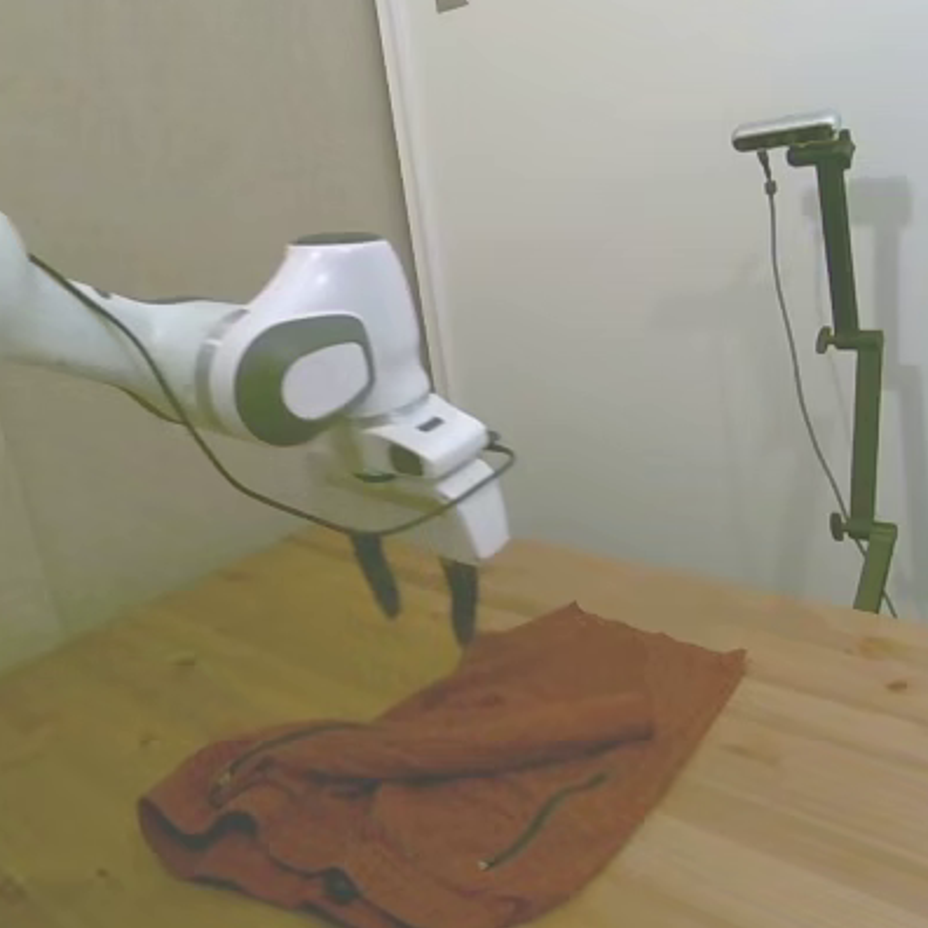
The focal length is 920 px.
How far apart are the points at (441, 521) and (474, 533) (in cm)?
3.4
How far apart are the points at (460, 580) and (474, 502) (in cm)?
9.0
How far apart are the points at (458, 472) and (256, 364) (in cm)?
17.5
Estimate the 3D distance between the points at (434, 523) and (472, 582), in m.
0.075
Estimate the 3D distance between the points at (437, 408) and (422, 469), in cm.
6.2
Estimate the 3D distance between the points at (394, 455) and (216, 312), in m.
0.164
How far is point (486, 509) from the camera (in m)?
0.695
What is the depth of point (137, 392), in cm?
66.7
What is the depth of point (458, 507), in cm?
68.1
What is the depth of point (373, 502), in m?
0.757
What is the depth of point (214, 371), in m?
0.609
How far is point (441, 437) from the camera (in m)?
0.686
